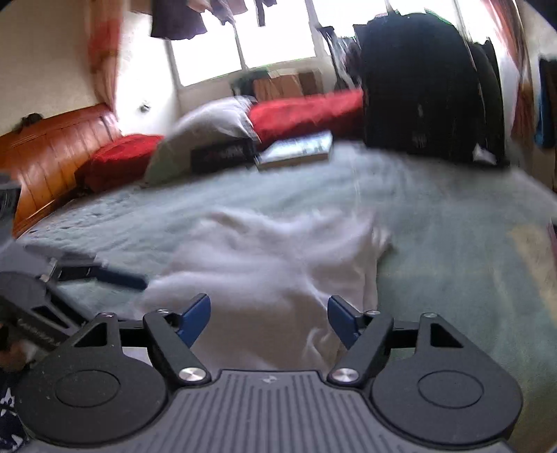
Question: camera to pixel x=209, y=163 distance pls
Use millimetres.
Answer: 758

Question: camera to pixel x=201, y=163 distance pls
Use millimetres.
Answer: 765

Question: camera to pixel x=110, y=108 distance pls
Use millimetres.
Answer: 1504

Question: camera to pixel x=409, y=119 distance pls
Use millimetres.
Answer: 526

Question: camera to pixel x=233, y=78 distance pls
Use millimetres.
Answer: 2268

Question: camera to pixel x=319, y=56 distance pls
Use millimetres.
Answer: 2022

